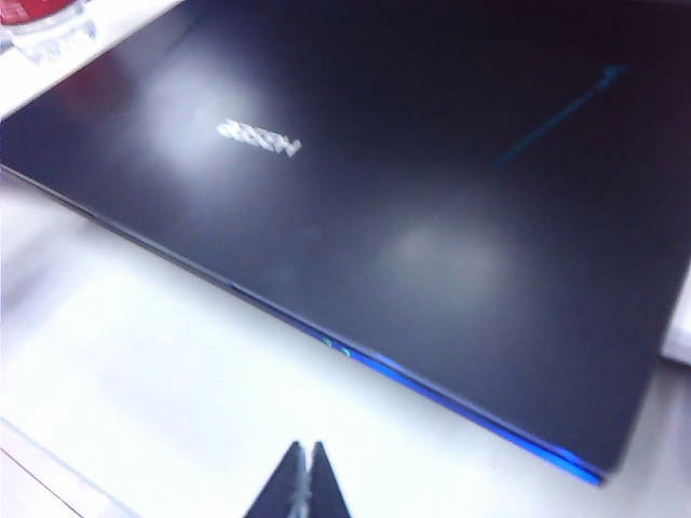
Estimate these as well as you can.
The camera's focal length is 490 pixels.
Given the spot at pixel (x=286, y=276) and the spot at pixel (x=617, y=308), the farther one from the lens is the spot at pixel (x=286, y=276).
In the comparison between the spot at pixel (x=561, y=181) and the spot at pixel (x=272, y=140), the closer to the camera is the spot at pixel (x=561, y=181).
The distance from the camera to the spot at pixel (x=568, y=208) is 17.6 centimetres.
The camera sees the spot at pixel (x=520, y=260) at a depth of 16.5 centimetres.
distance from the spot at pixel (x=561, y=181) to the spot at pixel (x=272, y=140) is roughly 12.8 centimetres
